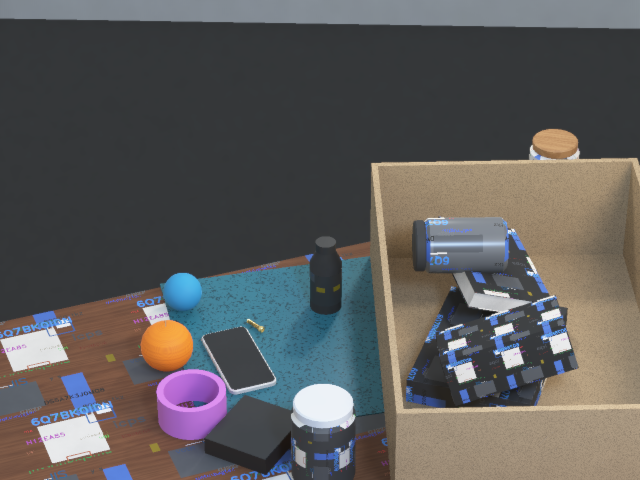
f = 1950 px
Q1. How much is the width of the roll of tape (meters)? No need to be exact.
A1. Roughly 0.1 meters

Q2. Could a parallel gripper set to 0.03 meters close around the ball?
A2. No

